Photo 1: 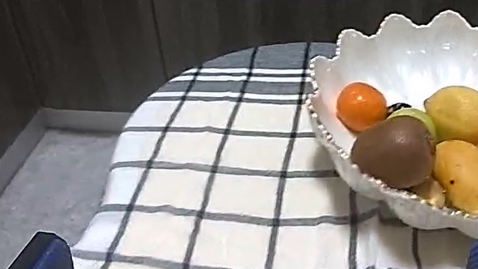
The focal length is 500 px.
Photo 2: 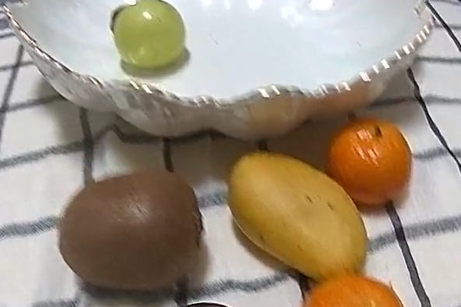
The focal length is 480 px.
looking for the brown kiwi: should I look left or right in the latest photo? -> left
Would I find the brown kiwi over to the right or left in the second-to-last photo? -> right
